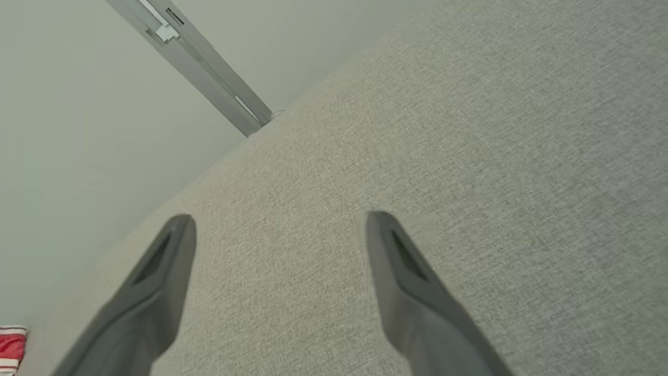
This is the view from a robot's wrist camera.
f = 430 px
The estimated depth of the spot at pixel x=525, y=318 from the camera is 19.0 centimetres.
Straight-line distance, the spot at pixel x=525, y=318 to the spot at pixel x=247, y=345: 15.5 centimetres.
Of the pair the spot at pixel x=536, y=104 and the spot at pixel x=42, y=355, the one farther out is the spot at pixel x=42, y=355.
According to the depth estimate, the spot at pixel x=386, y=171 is 29.3 centimetres from the camera.
